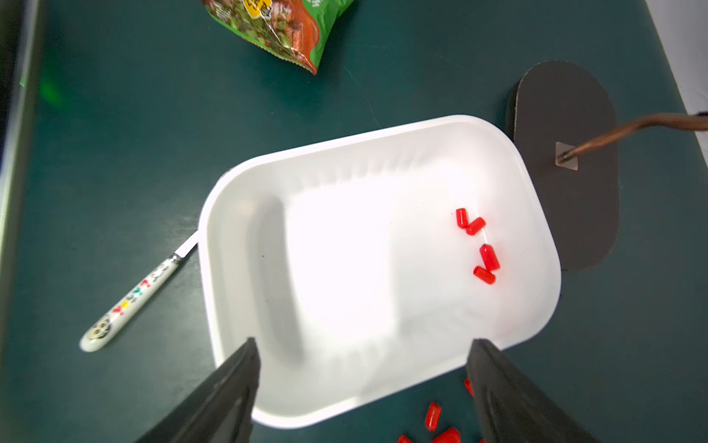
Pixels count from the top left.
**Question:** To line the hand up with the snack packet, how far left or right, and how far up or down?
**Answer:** 0.065 metres to the left, then 0.130 metres up

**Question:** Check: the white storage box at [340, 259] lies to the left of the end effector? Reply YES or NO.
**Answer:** YES

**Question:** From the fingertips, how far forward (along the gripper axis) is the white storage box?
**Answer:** Roughly 0.132 metres

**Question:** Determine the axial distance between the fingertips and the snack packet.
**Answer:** Roughly 0.205 metres

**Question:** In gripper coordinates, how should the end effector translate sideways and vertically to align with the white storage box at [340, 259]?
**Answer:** 0.019 metres to the left, then 0.051 metres down

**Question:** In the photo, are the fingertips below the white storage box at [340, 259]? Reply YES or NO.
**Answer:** YES

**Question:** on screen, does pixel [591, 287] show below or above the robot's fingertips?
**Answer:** Above

